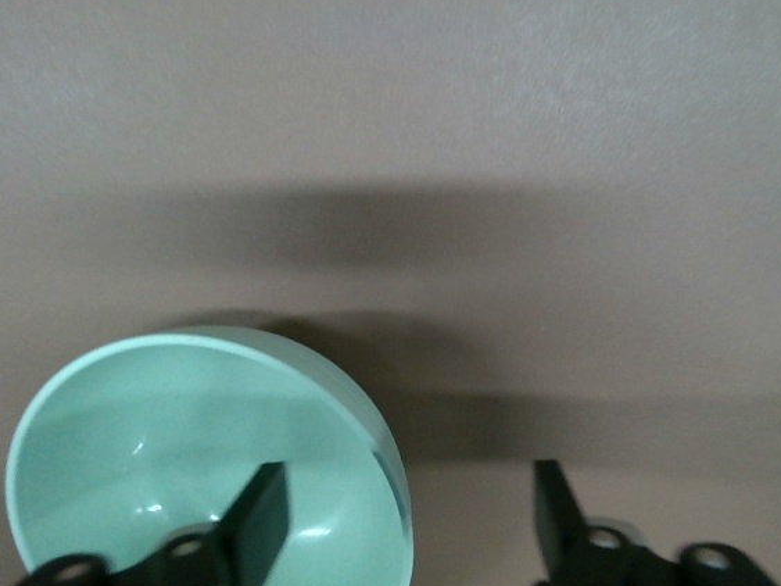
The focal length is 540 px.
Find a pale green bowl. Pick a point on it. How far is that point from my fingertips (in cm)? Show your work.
Where the fingertips would meet: pixel (412, 478), depth ≈ 16.4 cm
Pale green bowl: pixel (136, 446), depth ≈ 20.7 cm
Forward = object depth - fingertip depth = 20.7 - 16.4 = 4.3 cm
Right of the fingertips ≈ -11.0 cm
Down from the fingertips ≈ 0.4 cm
Total distance = √(forward² + right² + down²) = √(4.3² + (-11.0)² + 0.4²) = 11.8 cm
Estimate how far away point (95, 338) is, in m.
0.22
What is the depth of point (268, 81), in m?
0.19
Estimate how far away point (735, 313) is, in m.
0.19
